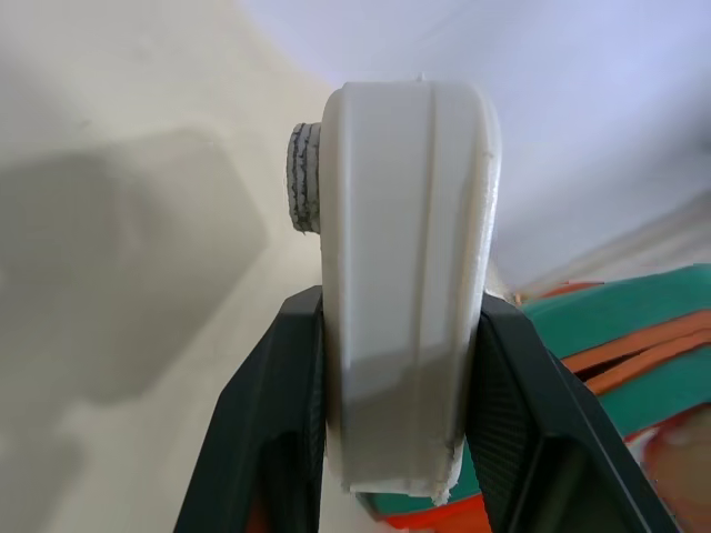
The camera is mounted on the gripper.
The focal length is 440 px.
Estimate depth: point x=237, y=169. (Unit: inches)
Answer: 10.0 inches or so.
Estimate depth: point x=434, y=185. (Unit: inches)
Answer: 2.8 inches or so.
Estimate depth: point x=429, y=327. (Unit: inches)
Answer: 2.9 inches or so.
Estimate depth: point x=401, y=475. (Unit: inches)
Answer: 3.4 inches or so.
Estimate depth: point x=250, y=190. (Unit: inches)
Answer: 10.1 inches or so.
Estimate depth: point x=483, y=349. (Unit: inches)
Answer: 2.9 inches or so.
